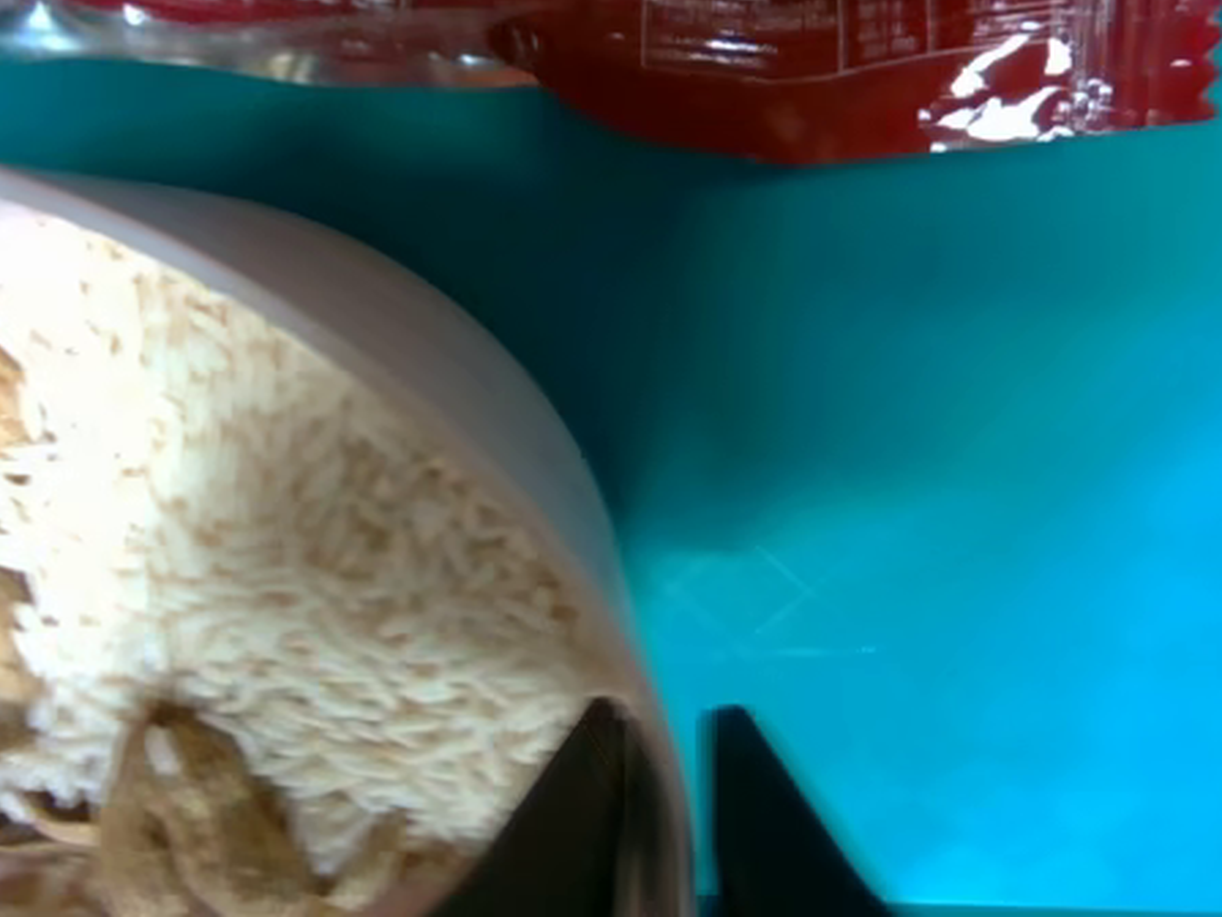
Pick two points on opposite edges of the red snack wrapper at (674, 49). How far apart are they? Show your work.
Physical size ~ 11.4 cm
Edges: (25, 49), (1209, 49)
Apparent size = 1209 - 25 = 1184 px
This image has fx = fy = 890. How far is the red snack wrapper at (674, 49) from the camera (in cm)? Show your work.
Distance = focal length * physical size / apparent size = 890 * 11.4 / 1184 = 8.6 cm
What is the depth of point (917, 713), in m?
0.12
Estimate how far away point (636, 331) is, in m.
0.10
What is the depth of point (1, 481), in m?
0.10
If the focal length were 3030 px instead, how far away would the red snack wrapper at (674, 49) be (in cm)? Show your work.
Distance = focal length * physical size / apparent size = 3030 * 11.4 / 1184 = 29.2 cm
